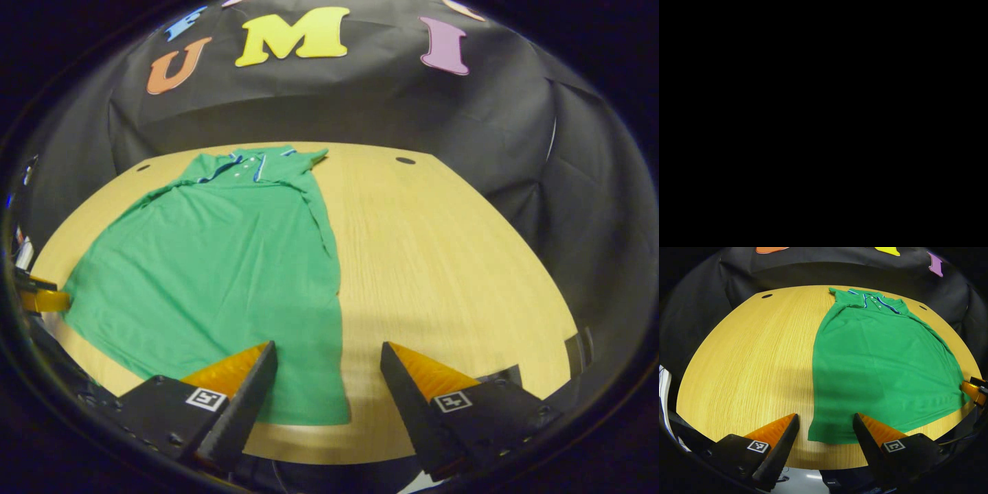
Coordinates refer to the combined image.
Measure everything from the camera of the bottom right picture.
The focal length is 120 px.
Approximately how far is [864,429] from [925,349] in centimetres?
24.8

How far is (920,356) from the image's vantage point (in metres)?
0.19

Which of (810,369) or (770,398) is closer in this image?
(770,398)

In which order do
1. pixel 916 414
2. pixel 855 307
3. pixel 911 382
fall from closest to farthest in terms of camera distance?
pixel 916 414 → pixel 911 382 → pixel 855 307

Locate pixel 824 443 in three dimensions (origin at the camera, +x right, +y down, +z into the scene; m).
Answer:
(0.000, 0.101, 0.122)

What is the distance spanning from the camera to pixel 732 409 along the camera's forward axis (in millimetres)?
140

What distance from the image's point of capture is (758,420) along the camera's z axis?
0.14m

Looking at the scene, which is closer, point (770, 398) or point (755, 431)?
point (755, 431)

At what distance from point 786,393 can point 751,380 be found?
6.9cm

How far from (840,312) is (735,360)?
0.28 m

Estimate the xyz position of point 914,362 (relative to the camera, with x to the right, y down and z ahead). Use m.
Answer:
(0.169, -0.016, 0.177)

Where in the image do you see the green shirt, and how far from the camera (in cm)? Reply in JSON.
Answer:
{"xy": [878, 358], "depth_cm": 18.3}

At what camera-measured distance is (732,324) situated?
283mm

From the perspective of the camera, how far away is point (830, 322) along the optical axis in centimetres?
25.0

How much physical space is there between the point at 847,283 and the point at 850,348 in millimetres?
546

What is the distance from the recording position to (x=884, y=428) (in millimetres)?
94

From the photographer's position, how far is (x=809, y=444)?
0.12m

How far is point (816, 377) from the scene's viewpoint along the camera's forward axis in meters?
0.17
